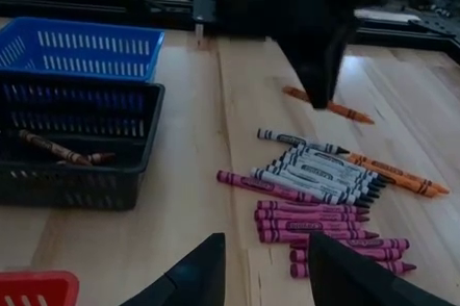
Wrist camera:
- Work out how much the end effector should move sideways and vertically to point at the blue basket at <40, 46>.
- Shift 22.0 cm left and 7.2 cm up.
- If we only count the gripper's forward direction, how far is the crayon at <229, 178> from the fingertips?
- About 17.3 cm.
- left or right for the crayon at <229, 178>
- Left, as far as I can tell.
